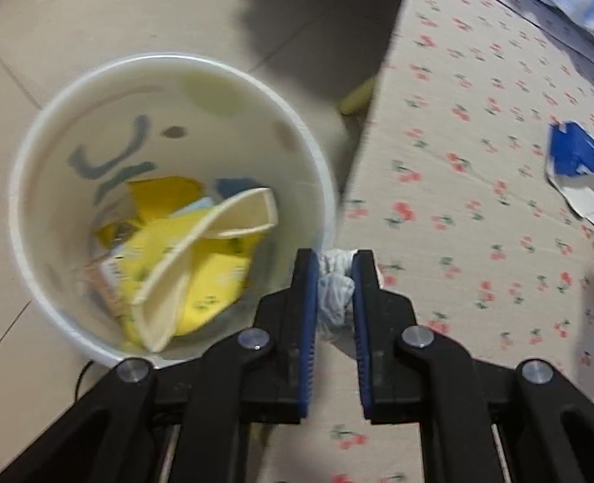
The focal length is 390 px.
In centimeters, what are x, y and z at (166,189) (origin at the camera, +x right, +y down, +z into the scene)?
(-11.8, -4.3, 33.9)

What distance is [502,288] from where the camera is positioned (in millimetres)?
230

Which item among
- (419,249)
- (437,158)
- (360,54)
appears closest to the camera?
(419,249)

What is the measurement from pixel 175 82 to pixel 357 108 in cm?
41.1

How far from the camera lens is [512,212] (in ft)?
0.82

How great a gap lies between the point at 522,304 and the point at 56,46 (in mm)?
710

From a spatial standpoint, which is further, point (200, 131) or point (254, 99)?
point (200, 131)

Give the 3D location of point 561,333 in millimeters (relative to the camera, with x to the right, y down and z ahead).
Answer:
(187, 77, 234)

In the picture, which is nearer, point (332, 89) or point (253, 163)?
point (253, 163)

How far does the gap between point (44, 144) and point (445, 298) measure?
0.25 meters

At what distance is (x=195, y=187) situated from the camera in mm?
351

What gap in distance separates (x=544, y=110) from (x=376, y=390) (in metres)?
0.34

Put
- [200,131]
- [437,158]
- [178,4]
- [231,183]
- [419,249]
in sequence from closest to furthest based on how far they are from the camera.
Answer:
1. [419,249]
2. [437,158]
3. [200,131]
4. [231,183]
5. [178,4]

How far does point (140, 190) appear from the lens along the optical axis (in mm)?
329

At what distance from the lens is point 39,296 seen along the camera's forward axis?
0.16 metres

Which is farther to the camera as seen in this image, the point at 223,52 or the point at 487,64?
the point at 223,52

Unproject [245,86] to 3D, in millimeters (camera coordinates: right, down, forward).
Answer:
(-33, -94, 228)

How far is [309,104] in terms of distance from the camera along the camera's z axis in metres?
0.60

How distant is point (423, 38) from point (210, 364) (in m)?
0.30

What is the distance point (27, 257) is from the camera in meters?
0.16

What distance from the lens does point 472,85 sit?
27.5 cm

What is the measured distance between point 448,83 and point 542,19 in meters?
0.23

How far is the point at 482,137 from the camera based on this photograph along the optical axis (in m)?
0.26
